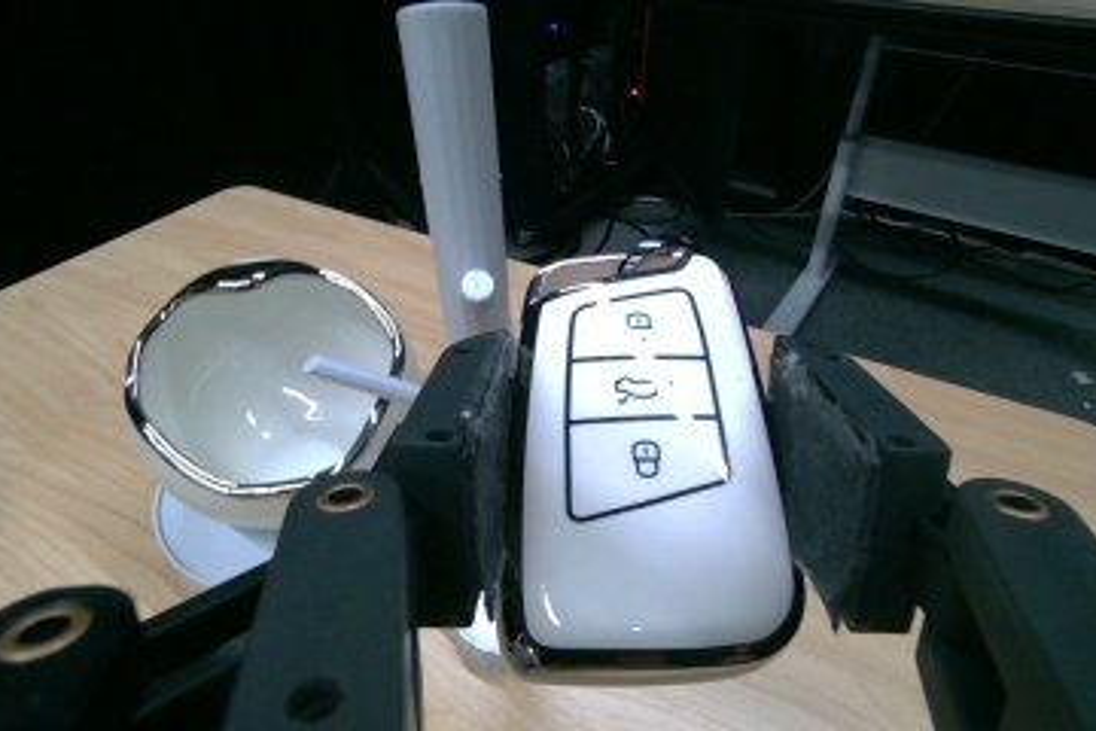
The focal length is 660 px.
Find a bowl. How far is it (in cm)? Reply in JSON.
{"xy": [248, 427], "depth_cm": 35.3}
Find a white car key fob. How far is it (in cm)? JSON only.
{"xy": [653, 583], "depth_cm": 7.4}
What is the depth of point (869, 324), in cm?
164.3
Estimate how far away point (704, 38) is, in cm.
163.1
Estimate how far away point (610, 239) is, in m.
1.946
